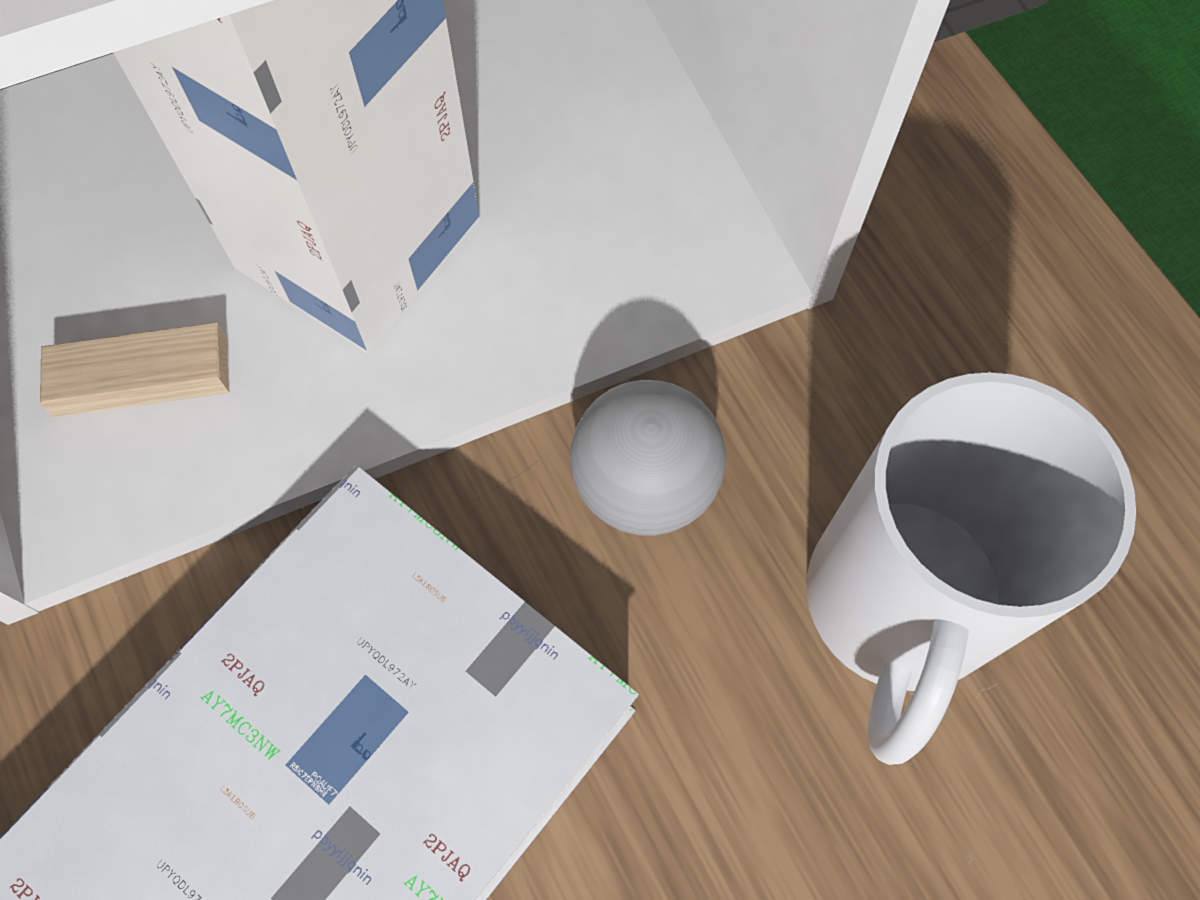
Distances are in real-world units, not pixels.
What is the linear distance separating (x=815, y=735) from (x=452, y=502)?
160mm

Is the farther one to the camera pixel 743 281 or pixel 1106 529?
pixel 743 281

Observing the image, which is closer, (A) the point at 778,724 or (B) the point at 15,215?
(A) the point at 778,724

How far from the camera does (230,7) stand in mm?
223

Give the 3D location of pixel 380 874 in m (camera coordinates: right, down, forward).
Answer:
(-0.069, 0.133, 0.364)

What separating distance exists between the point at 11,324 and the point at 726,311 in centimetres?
28.5

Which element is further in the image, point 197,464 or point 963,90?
point 963,90

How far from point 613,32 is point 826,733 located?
31.3 centimetres

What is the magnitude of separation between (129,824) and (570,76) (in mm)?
343

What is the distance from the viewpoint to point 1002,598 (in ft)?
1.393

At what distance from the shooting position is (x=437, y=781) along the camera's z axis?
14.75 inches

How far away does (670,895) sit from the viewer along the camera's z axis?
0.395 metres

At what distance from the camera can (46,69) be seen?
0.717 feet

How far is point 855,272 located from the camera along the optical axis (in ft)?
1.590

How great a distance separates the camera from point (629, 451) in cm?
39.6

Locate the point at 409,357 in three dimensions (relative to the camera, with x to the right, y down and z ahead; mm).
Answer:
(-75, -36, 456)

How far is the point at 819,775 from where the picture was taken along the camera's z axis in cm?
41.0
